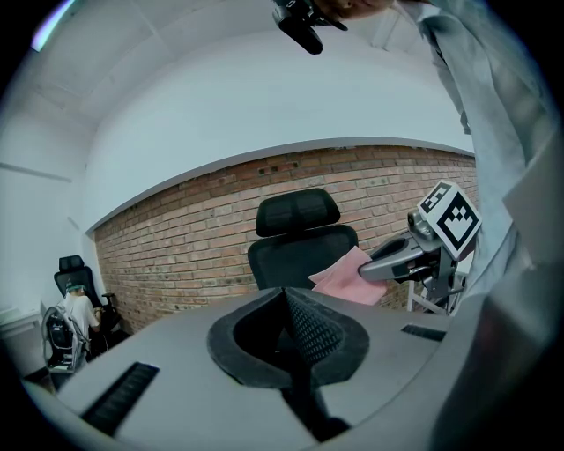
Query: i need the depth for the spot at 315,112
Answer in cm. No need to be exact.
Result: 67 centimetres.
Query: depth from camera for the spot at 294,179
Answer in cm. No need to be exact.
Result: The depth is 76 centimetres.
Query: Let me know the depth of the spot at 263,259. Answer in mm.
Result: The camera is 627 millimetres from the spot at 263,259.
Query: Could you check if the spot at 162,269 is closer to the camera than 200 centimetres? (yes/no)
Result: yes
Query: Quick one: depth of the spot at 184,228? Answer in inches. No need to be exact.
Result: I'd estimate 30 inches.
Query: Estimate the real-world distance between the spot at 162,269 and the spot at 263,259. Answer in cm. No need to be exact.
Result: Approximately 79 centimetres.
